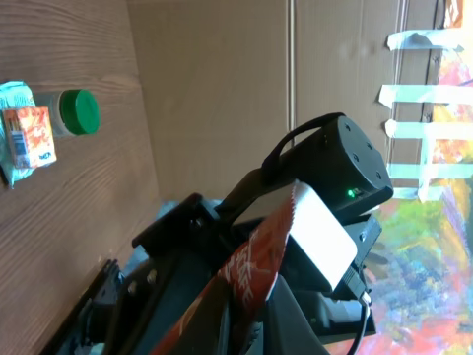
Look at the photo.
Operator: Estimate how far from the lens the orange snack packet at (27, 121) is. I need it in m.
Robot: 0.392 metres
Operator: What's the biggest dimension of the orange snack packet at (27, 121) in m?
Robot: 0.074 metres
